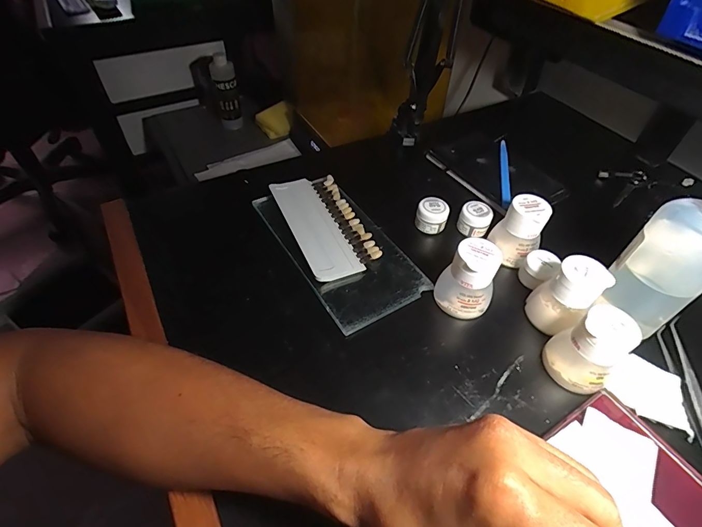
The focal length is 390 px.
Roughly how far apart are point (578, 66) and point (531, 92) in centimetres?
7.3

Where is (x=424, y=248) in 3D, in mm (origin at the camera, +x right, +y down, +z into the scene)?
(81, -17, 433)

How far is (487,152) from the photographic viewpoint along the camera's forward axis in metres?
0.497

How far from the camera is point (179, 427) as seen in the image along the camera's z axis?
218 mm

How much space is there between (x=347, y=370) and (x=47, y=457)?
0.934m

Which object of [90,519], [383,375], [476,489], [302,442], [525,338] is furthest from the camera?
[90,519]

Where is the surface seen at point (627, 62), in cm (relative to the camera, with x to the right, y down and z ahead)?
(39.9, -28.9, 56.0)

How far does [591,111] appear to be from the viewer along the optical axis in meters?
0.619

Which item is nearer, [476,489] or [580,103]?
[476,489]

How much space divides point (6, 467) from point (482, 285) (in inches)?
42.87

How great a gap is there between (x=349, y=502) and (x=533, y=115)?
659 mm

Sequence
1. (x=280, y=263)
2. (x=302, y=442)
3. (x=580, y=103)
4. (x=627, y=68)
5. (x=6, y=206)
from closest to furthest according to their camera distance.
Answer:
(x=302, y=442) < (x=280, y=263) < (x=627, y=68) < (x=580, y=103) < (x=6, y=206)

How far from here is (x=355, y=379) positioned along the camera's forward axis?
1.017 feet

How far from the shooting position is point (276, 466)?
0.204 m

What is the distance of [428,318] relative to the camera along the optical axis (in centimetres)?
35.3

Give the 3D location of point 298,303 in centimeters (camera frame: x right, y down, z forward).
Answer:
(-4.8, 3.7, 35.3)

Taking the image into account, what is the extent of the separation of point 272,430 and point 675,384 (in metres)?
0.319

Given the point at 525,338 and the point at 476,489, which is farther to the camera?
the point at 525,338

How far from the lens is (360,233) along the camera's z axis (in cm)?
40.6

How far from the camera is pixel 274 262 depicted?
38.2 cm

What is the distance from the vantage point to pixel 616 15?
380 mm

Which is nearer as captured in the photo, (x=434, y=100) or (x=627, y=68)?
(x=627, y=68)

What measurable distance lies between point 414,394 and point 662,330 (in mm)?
234
